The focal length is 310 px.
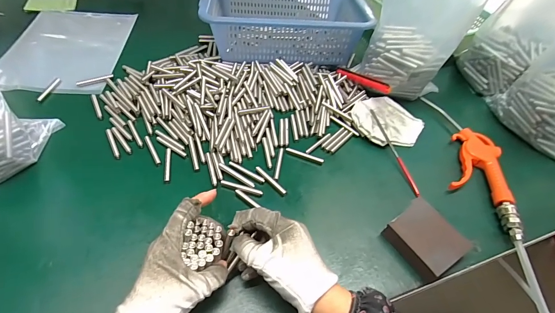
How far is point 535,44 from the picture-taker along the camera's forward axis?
561 millimetres

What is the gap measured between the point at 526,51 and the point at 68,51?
2.814 feet

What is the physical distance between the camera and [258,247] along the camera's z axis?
296 millimetres

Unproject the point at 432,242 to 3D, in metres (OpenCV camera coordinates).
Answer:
(0.179, 0.099, 0.352)

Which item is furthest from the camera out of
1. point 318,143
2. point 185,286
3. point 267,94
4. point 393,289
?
point 267,94

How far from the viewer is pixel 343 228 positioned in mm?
395

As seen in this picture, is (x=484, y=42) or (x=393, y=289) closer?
(x=393, y=289)

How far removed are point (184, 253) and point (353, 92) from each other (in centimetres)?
41.5

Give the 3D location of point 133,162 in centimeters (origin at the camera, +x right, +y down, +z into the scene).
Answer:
(-20.6, 0.8, 43.6)

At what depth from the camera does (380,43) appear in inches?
20.79

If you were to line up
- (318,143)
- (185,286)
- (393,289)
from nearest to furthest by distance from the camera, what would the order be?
(185,286) < (393,289) < (318,143)

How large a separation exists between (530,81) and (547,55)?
0.06 m

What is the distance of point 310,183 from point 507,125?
1.271ft

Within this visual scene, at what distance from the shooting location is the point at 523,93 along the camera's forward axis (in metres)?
0.50

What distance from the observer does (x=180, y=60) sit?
22.64 inches

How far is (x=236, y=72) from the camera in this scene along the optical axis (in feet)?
1.78

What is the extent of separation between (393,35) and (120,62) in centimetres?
50.5

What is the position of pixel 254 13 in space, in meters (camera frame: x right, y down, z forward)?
(-0.053, -0.330, 0.708)

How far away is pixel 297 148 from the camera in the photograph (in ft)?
1.53

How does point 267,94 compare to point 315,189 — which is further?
point 267,94

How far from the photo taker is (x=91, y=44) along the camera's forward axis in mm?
611

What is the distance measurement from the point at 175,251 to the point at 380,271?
23.2 centimetres
